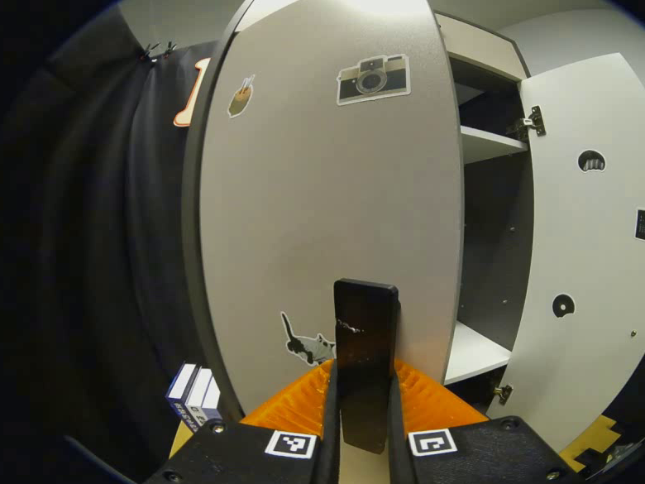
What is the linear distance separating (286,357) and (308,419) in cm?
8.9

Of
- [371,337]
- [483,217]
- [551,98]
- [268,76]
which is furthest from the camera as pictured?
[483,217]

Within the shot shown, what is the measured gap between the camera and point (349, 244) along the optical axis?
0.132 m

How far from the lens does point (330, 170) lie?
0.135 m

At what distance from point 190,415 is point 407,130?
0.519m

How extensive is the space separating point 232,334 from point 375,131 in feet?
0.632

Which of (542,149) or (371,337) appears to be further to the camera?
(542,149)

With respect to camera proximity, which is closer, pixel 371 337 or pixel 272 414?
pixel 272 414

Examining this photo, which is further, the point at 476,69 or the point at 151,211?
the point at 151,211

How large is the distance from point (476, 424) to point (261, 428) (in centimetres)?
7.0

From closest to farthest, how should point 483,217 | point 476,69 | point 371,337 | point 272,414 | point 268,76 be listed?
point 272,414
point 371,337
point 268,76
point 476,69
point 483,217

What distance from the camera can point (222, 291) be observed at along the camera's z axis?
195mm

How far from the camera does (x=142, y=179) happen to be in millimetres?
497

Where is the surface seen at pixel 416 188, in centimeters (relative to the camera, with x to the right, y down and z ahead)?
(4.2, -2.8, 11.3)

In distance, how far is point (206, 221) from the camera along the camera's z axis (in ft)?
0.653

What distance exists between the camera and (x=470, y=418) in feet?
0.209

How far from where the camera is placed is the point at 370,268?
126mm

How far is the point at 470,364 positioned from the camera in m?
0.338

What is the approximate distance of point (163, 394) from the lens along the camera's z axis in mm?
490

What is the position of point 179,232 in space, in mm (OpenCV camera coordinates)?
(-316, -26, 523)

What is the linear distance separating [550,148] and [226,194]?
39.9 cm

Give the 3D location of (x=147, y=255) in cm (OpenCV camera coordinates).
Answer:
(-40.4, 3.1, 51.0)
